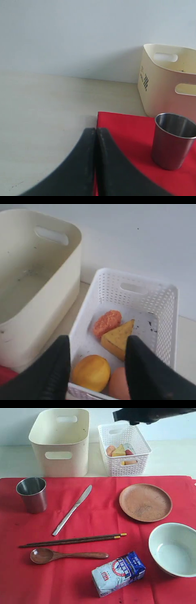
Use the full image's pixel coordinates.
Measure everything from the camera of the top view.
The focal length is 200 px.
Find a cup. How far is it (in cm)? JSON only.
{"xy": [174, 141], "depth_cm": 32.6}
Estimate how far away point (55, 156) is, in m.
0.374
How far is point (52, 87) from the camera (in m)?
0.622
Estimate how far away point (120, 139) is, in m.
0.416
